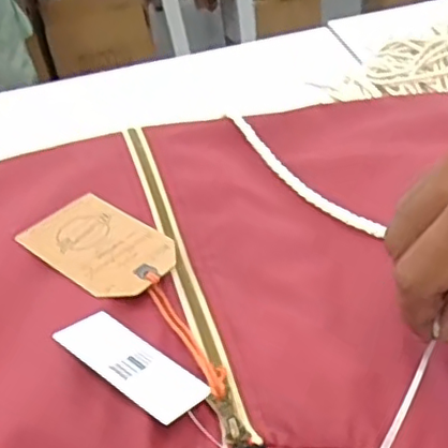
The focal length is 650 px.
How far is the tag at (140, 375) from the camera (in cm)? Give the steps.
Edge pixels: (74, 323), (191, 409)
Real size: about 7.2 cm
Apparent size = sqrt((191 - 74)^2 + (409 - 323)^2) = 145 px
Depth = focal length * real size / apparent size = 650 * 7.2 / 145 = 32.3 cm
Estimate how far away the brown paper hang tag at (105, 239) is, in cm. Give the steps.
Edge pixels: (15, 237), (176, 262)
Real size: about 9.8 cm
Apparent size = sqrt((176 - 15)^2 + (262 - 237)^2) = 163 px
Depth = focal length * real size / apparent size = 650 * 9.8 / 163 = 39.1 cm
